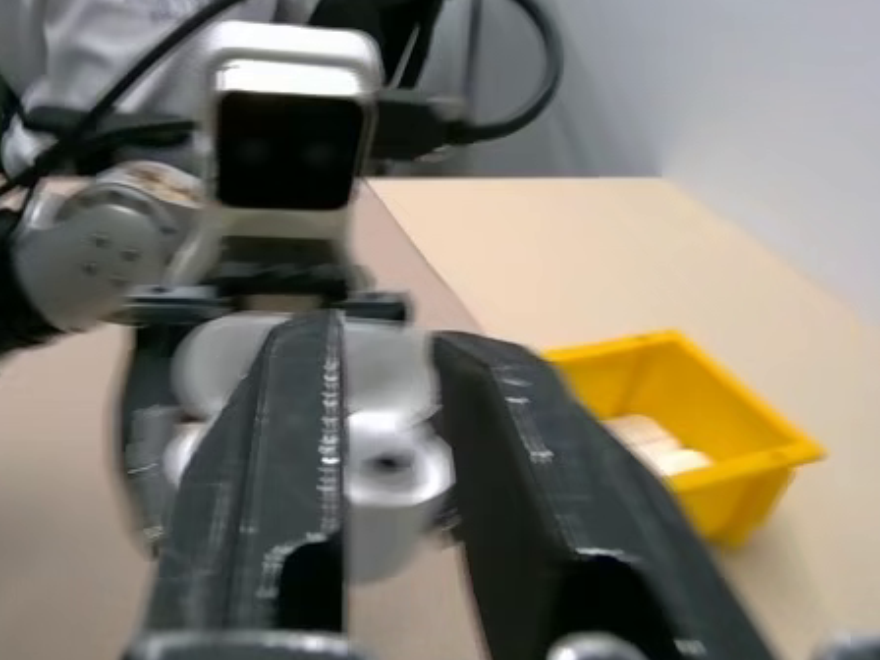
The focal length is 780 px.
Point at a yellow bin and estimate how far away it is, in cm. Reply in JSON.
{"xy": [659, 378], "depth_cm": 48.0}
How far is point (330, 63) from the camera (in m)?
0.210
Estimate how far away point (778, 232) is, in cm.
76.7
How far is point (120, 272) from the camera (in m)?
0.304
